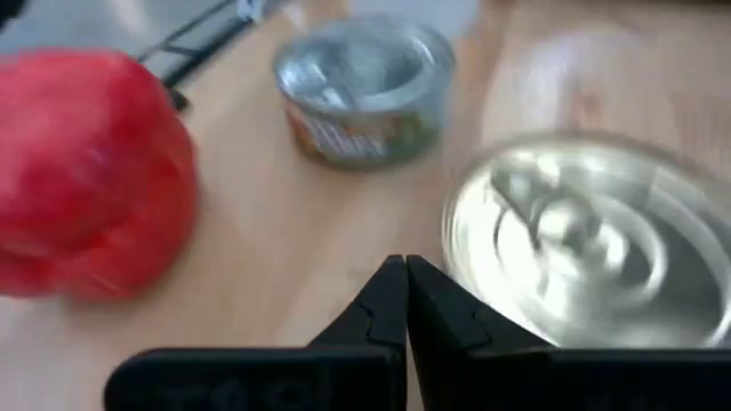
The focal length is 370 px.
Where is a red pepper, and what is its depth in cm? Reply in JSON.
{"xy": [93, 171], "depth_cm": 10.5}
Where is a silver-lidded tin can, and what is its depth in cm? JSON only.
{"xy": [583, 244], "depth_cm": 13.3}
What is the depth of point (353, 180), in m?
0.170
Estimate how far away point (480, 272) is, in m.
0.128
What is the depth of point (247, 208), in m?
0.162
